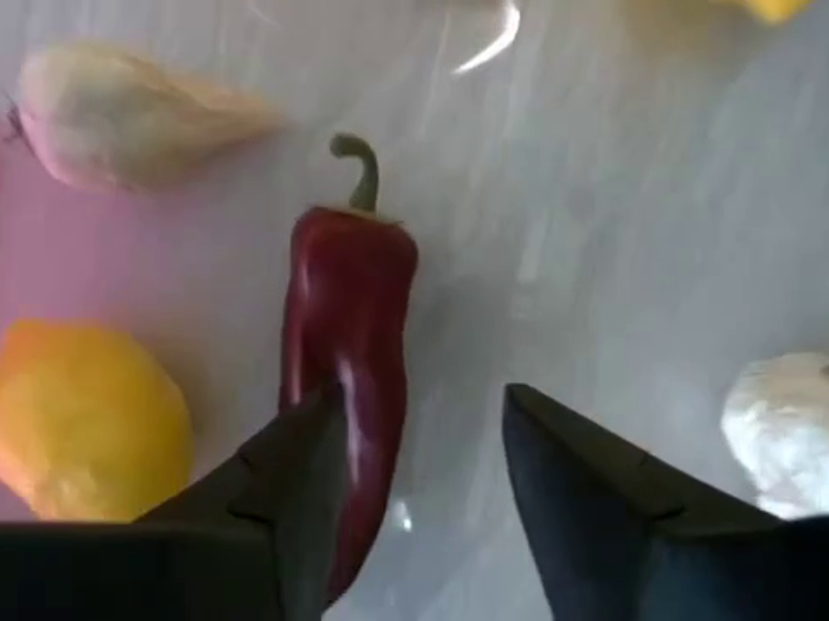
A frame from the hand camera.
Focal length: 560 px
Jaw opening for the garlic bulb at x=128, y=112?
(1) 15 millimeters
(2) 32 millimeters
(2)
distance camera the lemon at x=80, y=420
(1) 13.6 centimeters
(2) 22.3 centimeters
(1)
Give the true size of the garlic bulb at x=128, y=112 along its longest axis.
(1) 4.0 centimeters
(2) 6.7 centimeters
(2)
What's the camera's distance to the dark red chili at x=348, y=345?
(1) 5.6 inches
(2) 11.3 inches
(1)
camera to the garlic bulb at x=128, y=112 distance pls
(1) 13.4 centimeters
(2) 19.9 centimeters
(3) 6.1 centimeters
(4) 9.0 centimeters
(1)
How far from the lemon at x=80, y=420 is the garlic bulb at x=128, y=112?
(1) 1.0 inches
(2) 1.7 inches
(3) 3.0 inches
(3)
